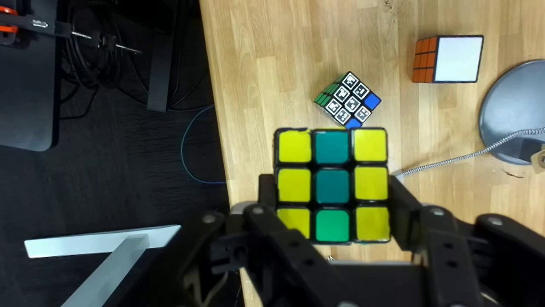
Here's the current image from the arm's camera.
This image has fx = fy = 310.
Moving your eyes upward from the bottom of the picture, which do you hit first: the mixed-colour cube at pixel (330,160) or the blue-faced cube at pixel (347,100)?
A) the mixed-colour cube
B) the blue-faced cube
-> A) the mixed-colour cube
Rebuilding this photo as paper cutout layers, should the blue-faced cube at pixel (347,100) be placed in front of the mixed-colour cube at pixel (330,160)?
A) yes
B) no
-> B) no
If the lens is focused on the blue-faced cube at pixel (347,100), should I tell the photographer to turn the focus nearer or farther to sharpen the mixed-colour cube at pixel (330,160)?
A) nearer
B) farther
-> A) nearer
